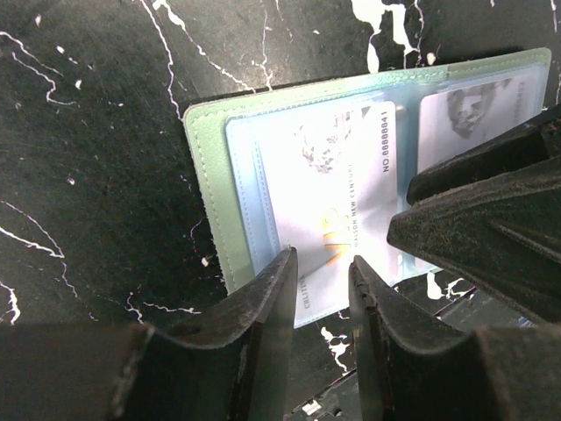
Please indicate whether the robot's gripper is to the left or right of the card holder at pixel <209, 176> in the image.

right

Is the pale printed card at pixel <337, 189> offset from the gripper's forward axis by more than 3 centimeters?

No.

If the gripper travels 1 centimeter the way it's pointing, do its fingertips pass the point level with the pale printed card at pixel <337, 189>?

No.

